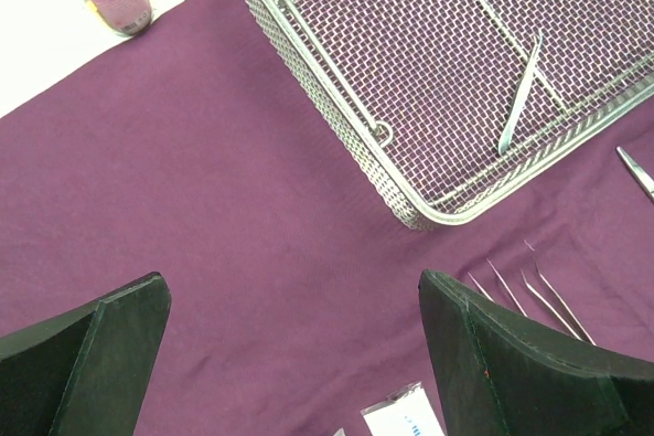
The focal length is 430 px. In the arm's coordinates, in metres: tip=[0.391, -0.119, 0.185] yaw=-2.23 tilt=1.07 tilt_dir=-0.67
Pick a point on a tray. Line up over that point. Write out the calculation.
Tray: pixel (406, 50)
Where the gripper would land: (295, 297)
Error right in the image ≈ 0.086 m
Error up in the image ≈ 0.189 m
Image right, in the arm's axes = (cos(yaw), sin(yaw)) = (cos(-2.23), sin(-2.23)) = (-0.612, -0.790)
Image up, in the arm's axes = (-sin(yaw), cos(yaw)) = (0.790, -0.612)
Move = error right · image right + error up · image up = 0.086 · (-0.612, -0.790) + 0.189 · (0.790, -0.612) = (0.097, -0.184) m
Goal = tip + move = (0.391, -0.119) + (0.097, -0.184) = (0.488, -0.303) m
Distance to move = √(0.097² + (-0.184)²) = 0.208 m
Lined up before the move (within 0.02 m)? 0.208 ≥ 0.02, so no
